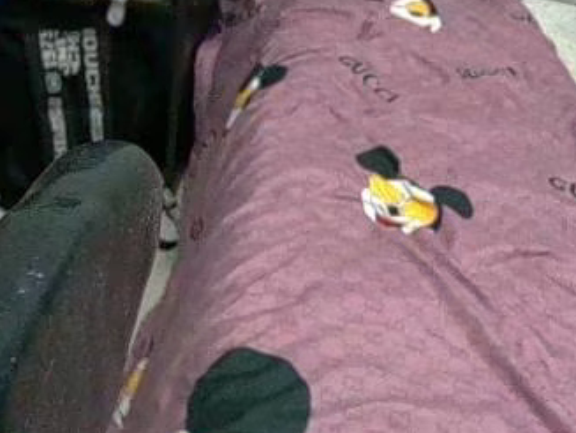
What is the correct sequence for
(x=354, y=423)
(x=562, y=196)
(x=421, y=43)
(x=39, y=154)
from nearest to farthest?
(x=354, y=423) → (x=562, y=196) → (x=421, y=43) → (x=39, y=154)

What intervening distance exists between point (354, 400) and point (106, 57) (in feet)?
2.529

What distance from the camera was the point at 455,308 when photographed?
61.3 centimetres

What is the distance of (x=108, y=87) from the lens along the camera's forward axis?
1137mm

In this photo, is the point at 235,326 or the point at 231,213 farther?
the point at 231,213

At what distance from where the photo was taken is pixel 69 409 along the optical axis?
74mm

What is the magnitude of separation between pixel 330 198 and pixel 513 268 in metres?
0.190

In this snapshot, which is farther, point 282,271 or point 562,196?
point 562,196

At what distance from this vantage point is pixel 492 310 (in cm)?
61.5

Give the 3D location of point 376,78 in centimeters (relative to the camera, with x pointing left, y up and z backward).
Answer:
(-11.3, 17.9, -90.5)

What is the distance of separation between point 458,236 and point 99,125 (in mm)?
682

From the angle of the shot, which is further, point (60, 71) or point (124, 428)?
point (60, 71)

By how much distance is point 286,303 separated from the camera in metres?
0.602

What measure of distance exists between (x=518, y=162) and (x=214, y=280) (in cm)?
38.5

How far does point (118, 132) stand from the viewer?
3.895ft

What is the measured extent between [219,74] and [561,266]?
649 millimetres

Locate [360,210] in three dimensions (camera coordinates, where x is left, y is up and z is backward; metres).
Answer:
(-0.072, 0.007, -0.714)

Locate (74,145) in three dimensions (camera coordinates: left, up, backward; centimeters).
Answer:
(33.9, 11.6, -115.8)

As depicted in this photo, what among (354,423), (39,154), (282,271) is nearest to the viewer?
(354,423)

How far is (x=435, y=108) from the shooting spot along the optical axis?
0.875 metres

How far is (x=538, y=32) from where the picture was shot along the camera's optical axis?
1.088 meters

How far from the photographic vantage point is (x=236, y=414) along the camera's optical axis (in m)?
0.519

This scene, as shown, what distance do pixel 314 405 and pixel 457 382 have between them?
0.115 meters
